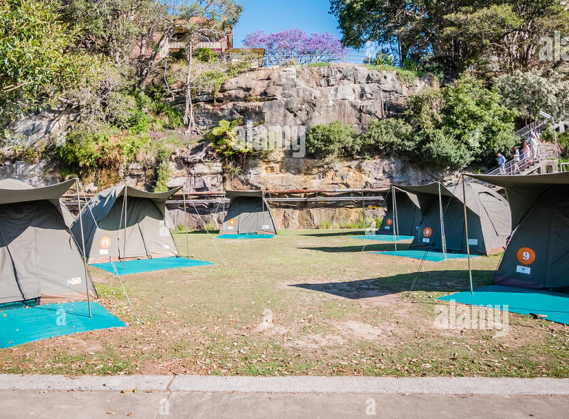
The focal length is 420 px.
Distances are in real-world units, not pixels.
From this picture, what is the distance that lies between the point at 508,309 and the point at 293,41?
31.4 meters

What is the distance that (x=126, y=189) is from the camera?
404 inches

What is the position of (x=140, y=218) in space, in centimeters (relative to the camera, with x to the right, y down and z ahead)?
(-441, 24, 1259)

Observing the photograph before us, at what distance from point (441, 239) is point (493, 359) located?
903 cm

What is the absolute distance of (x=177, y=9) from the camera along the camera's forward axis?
25.4m

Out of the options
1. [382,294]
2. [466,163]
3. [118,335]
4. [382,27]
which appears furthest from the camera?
[382,27]

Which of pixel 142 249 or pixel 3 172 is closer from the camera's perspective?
pixel 142 249

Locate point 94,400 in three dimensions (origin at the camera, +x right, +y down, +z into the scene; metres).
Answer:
(-1.66, 1.64, 3.71)

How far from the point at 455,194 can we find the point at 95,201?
34.6ft

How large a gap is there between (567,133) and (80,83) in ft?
87.3

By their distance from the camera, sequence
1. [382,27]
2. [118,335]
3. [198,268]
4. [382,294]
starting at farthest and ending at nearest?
[382,27] > [198,268] > [382,294] > [118,335]

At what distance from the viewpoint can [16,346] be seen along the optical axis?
5.20 metres

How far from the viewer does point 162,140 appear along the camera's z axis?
82.4 ft

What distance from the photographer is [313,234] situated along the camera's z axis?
20.4 metres

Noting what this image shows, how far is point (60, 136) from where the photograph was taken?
78.2 ft

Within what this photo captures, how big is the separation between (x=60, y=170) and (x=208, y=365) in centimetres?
2340

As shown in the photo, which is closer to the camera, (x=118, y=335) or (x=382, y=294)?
(x=118, y=335)

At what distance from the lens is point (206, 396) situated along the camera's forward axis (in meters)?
3.78

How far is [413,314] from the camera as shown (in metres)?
6.55

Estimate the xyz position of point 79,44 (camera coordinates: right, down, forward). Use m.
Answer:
(-13.79, -11.10, 26.46)

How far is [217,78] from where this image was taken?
26357 millimetres

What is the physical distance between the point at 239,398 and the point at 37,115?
26.7m

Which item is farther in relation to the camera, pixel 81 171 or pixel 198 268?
pixel 81 171
